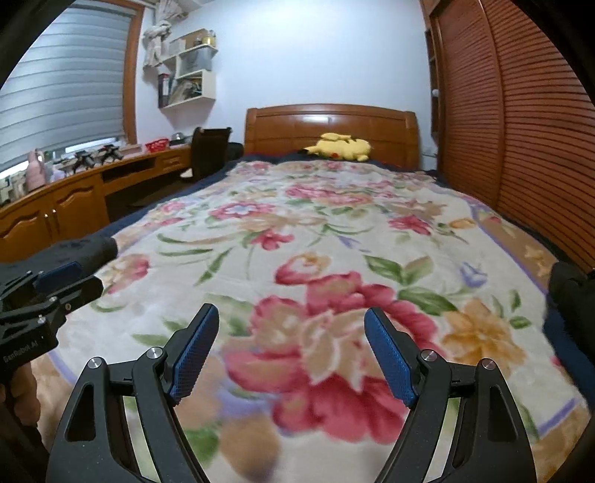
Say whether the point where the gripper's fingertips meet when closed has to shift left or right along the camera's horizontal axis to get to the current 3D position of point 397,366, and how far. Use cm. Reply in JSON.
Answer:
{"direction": "right", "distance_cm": 4.1}

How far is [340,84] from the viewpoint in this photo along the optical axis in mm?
1514

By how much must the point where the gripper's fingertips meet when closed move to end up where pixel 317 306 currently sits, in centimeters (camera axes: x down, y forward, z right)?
(4.6, 18.2, 3.7)

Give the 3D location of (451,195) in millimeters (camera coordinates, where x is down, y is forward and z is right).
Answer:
(-194, 689, 606)

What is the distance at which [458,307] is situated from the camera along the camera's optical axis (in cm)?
26.7

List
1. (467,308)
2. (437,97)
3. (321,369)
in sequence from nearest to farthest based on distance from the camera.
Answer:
(321,369), (467,308), (437,97)

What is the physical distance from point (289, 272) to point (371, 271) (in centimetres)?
14.7

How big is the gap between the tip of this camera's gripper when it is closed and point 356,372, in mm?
138

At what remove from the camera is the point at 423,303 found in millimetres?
292

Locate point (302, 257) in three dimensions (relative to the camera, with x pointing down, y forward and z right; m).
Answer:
(0.020, 0.443, 0.023)

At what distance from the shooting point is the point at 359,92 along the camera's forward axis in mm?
1511

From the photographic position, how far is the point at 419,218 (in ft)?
1.983

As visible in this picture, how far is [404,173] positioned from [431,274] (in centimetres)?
128.6

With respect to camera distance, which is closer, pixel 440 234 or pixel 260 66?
pixel 440 234

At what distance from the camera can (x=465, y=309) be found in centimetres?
26.1

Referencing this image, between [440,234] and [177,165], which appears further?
[177,165]

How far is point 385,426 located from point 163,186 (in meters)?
1.855

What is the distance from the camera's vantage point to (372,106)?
5.046 ft

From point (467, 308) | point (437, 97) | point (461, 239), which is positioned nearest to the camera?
point (467, 308)

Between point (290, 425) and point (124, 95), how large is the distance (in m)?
2.248

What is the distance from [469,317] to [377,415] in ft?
0.680

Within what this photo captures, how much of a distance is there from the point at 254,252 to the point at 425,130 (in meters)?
1.903

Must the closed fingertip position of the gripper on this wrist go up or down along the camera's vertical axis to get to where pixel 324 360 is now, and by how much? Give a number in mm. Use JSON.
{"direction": "down", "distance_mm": 86}

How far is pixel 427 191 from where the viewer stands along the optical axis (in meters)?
0.851

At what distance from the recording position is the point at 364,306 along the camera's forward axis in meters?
0.304

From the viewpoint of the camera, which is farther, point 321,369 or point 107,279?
point 107,279

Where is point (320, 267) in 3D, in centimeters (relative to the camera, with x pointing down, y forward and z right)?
(3.7, 40.7, 5.4)
